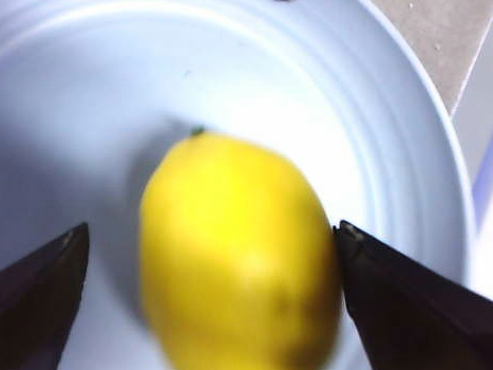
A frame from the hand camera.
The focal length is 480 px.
Q1. How far past the fingertips, in the pointing direction, is the plate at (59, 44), in cm? No need to be exact.
A1. Roughly 8 centimetres

Q2. Please say if the plate is on the left or right of the tool.
A2. Left

Q3. Distance, please: fingertips to the lemon. Report lengths in cm. No need to be exact.
A3. Roughly 2 centimetres

Q4. In the wrist-mounted camera's frame, is an up or a down shift needed to point at the plate?
A4. Up

